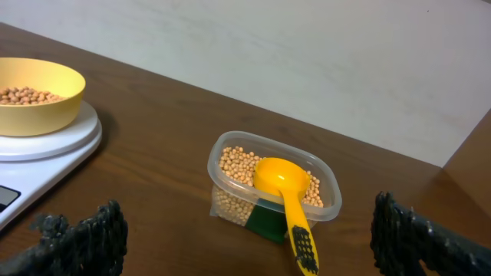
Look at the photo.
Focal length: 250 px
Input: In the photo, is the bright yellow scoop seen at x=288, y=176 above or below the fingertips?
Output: Above
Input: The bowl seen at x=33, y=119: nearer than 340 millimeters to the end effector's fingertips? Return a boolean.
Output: True
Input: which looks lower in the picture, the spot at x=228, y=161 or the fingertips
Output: The fingertips
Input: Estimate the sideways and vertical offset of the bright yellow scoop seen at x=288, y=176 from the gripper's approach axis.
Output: Right by 54 millimeters / down by 99 millimeters
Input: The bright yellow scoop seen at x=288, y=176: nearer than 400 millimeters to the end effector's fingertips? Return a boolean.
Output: True
